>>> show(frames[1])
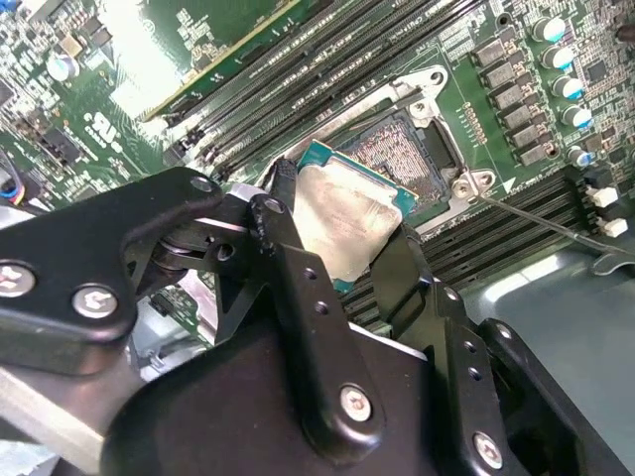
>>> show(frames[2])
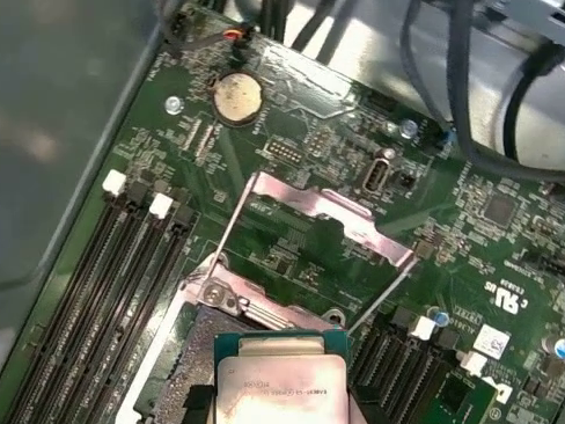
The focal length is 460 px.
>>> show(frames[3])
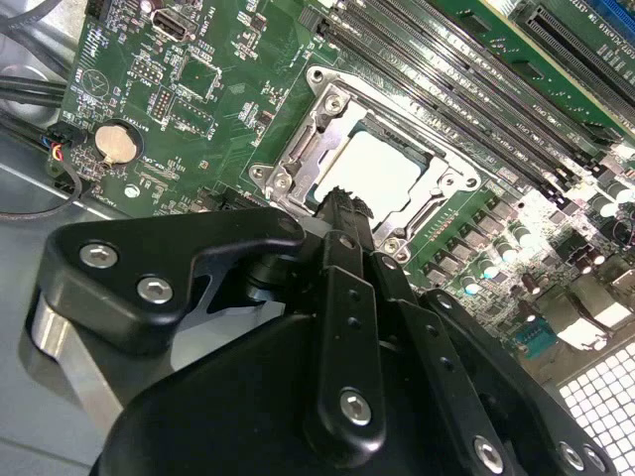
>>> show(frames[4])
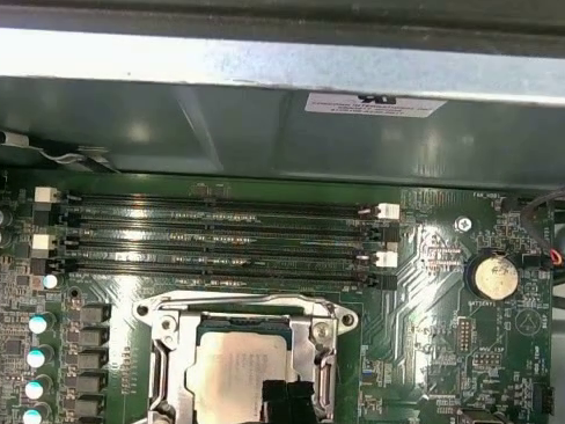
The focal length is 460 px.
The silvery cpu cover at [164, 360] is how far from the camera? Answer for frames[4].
0.201 m
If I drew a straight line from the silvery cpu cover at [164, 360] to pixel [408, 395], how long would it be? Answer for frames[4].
0.112 m
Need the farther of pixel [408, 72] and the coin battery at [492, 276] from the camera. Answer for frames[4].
The coin battery at [492, 276]
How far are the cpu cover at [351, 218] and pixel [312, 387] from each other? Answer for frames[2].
0.057 m
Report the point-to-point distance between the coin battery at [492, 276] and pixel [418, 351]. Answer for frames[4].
0.048 m
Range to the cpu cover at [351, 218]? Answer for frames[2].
0.151 m
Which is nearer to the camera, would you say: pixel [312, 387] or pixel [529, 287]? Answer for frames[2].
Pixel [312, 387]
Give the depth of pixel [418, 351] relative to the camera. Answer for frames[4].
0.214 m
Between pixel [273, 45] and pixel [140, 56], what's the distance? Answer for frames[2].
0.056 m
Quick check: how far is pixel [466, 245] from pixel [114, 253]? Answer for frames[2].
0.151 m
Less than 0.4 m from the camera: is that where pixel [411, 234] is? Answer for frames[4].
Yes
